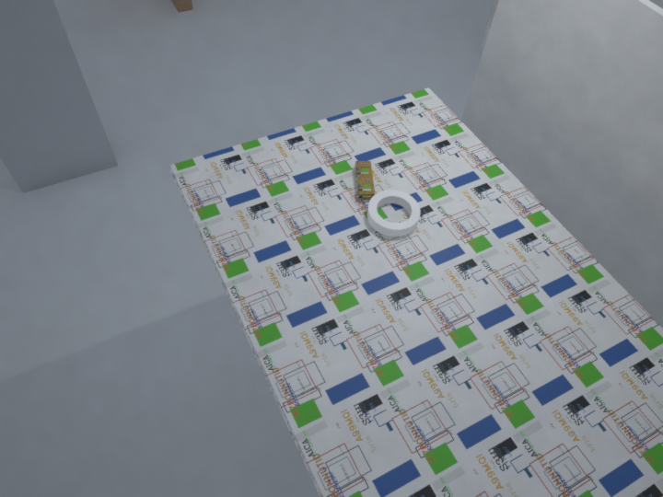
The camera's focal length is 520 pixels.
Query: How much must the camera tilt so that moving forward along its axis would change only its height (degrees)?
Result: 36
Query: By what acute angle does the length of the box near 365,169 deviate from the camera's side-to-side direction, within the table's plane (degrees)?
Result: 87
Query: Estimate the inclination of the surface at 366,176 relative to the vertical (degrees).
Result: 90
